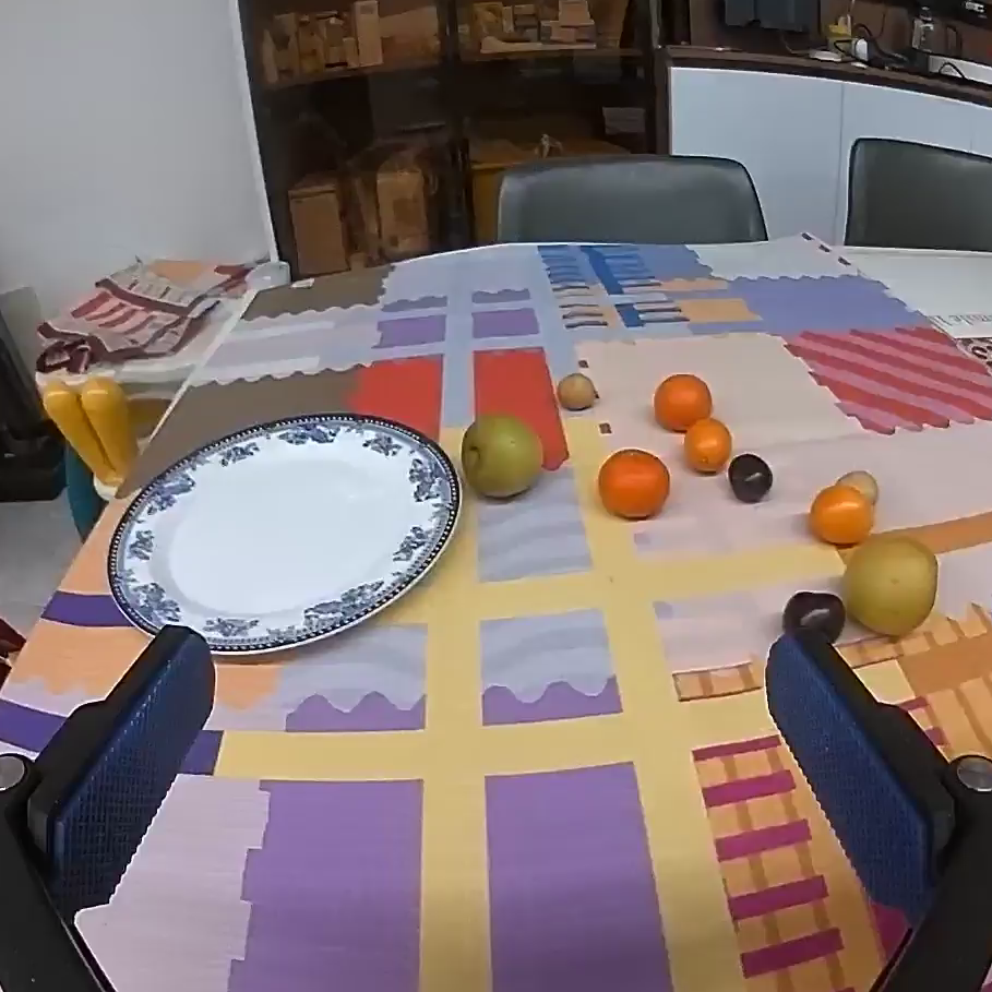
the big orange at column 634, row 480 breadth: 1.6 inches.
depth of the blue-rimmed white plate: 14.9 inches.
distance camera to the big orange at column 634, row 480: 14.2 inches.
